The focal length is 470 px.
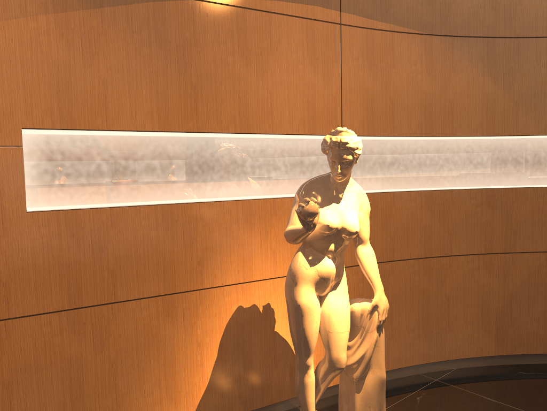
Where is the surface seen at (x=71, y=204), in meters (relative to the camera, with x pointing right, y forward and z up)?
(-1.03, 2.42, 0.01)

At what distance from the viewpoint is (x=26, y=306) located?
7.68 feet

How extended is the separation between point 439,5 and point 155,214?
2582 mm

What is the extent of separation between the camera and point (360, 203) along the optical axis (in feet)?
8.34

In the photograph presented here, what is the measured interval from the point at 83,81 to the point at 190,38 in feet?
2.12

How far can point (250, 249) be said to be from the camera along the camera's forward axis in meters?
2.95

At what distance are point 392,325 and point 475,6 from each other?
8.12 feet

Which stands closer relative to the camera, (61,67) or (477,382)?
(61,67)

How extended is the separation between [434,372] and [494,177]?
161 centimetres

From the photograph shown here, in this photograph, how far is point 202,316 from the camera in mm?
2810

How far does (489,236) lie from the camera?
147 inches

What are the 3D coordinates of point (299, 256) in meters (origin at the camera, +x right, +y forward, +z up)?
(0.14, 2.48, -0.27)

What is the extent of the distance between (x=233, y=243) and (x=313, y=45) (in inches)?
54.7

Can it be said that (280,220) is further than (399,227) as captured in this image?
No

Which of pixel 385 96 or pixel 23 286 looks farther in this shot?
pixel 385 96

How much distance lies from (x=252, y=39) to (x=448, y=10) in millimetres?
1634

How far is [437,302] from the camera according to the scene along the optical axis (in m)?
3.68

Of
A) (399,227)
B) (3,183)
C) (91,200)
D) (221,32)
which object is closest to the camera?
(3,183)

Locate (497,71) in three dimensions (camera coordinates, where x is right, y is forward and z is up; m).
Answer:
(1.72, 3.63, 1.03)

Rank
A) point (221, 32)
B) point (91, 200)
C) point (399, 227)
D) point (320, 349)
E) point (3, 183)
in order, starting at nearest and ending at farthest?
point (3, 183)
point (91, 200)
point (221, 32)
point (320, 349)
point (399, 227)

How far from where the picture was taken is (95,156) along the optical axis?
8.09ft

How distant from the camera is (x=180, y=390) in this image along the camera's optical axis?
277 cm

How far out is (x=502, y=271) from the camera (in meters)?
3.76
